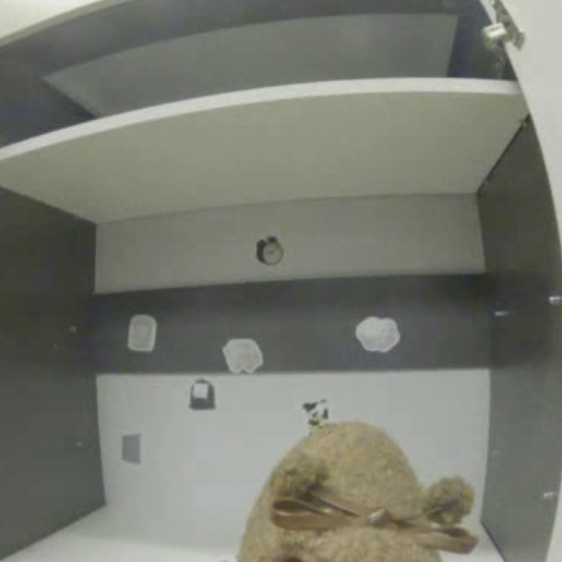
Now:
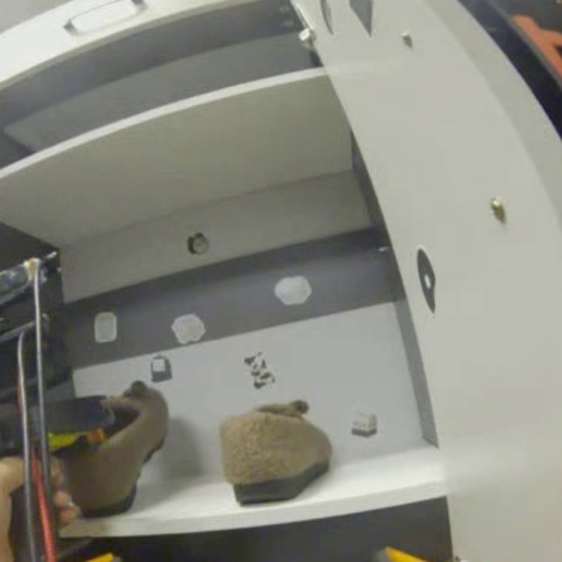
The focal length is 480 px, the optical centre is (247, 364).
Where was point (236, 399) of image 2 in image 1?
[285, 450]
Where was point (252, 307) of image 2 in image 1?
[324, 345]
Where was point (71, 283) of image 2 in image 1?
[105, 271]
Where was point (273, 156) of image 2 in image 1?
[392, 166]
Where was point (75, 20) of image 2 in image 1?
out of view
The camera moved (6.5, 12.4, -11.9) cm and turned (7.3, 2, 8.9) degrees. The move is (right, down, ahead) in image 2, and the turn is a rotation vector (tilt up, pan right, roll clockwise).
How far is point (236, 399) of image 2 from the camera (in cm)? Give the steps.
Match in image 1: (285, 450)
Lens distortion: too large to triangulate
Estimated depth ≈ 67.9 cm
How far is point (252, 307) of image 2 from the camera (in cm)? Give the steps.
Match in image 1: (324, 345)
Lens distortion: too large to triangulate
Estimated depth ≈ 68.1 cm
